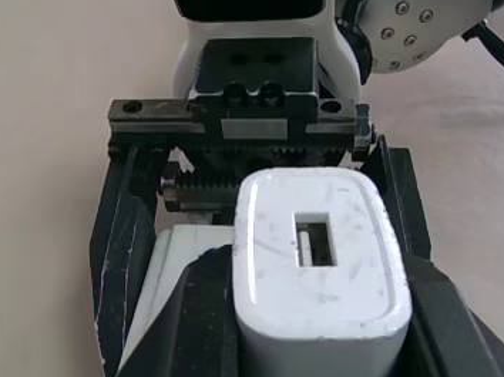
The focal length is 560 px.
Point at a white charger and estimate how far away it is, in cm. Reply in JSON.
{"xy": [319, 349], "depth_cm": 6.6}
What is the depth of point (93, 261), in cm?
14.2
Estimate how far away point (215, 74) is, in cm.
15.9
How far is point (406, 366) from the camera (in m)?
0.070
